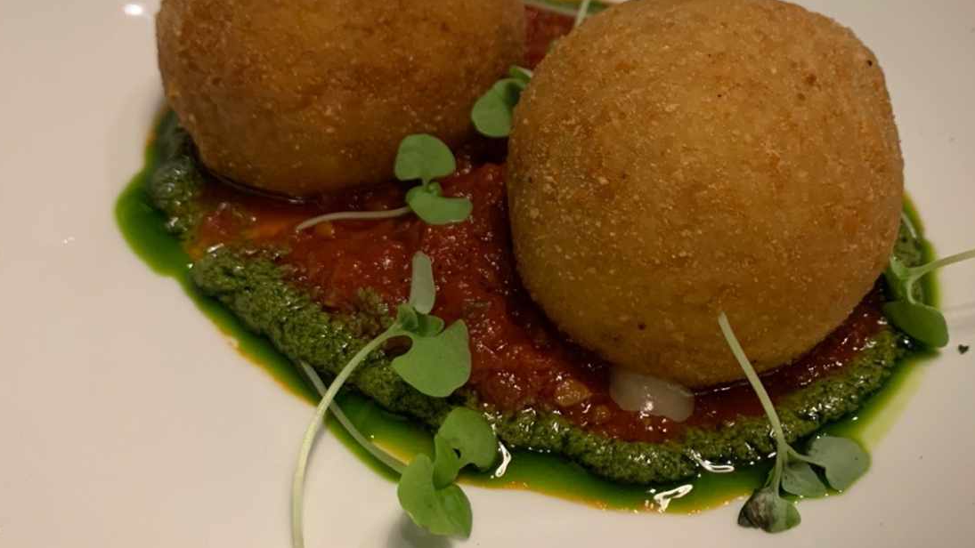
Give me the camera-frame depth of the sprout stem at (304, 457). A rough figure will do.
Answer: around 22 centimeters
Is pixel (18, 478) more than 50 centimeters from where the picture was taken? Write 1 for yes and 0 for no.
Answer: 0
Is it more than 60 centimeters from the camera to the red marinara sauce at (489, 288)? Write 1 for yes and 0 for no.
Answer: 0
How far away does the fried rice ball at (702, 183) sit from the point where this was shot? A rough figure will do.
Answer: around 22 centimeters
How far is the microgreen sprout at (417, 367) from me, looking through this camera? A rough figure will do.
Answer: around 23 centimeters
